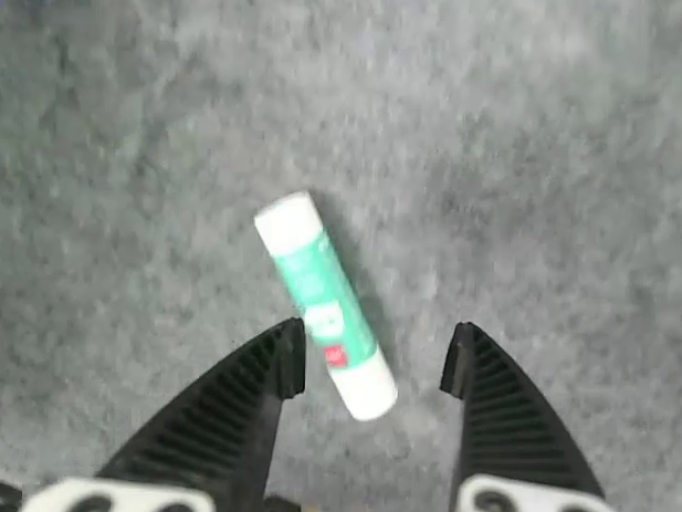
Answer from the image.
how far between the surface at <402, 296> and the white-and-green glue stick at <323, 305>
Give it in mm. Leave out the unit.
37
What's the camera depth reading for the surface at <408, 431>, in mm? Leave out the unit.
201
depth check: the surface at <356, 103> beyond the surface at <50, 477>? True or false?
False
